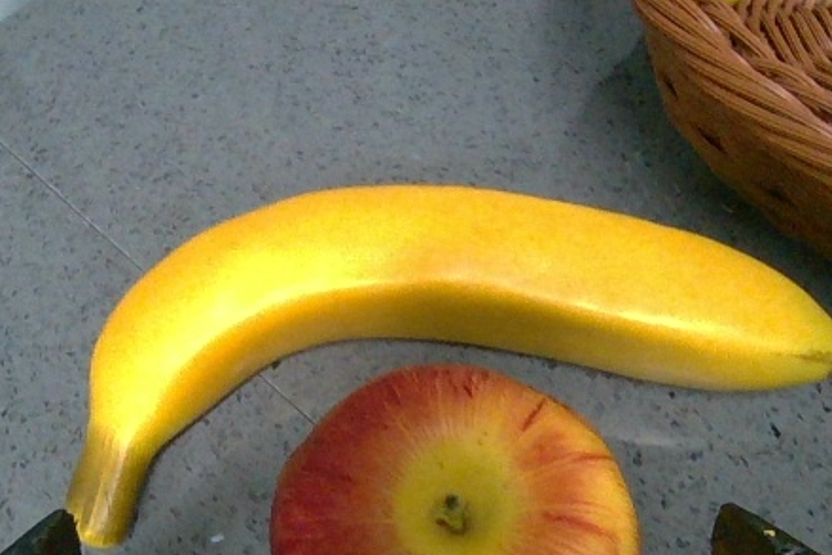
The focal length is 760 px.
- the banana @ (525, 273) distance from lens: 18.4 centimetres
- the apple @ (457, 542) offset from fingertips: Right: 1.4 centimetres, down: 2.2 centimetres, forward: 1.4 centimetres
- the banana @ (525, 273) side relative to gripper (left/right): Right
